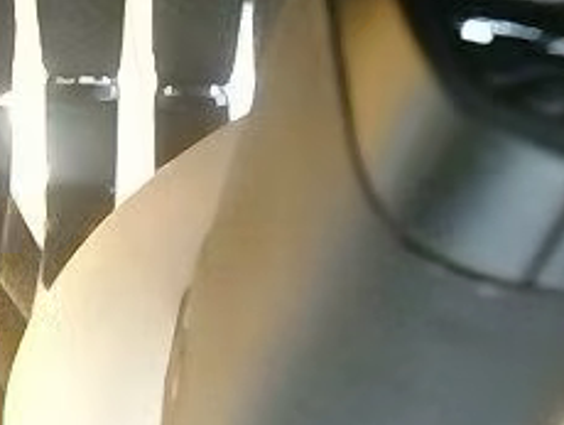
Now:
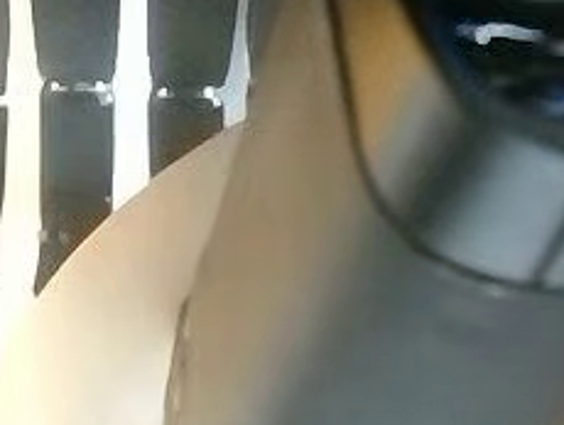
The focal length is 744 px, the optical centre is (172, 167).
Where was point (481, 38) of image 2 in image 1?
on the gripper
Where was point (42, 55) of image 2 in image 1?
moved
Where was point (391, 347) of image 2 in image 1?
on the gripper
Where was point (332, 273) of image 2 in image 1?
on the gripper
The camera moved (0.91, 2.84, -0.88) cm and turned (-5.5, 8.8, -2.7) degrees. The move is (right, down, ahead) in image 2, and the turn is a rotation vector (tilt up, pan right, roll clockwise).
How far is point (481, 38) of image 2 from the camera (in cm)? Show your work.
Same point in image 1: it moves with the camera, so can't triangulate
Estimated depth ≈ 5.2 cm
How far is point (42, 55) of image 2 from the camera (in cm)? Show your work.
Same point in image 1: it moved, so can't triangulate
Estimated depth ≈ 14.4 cm
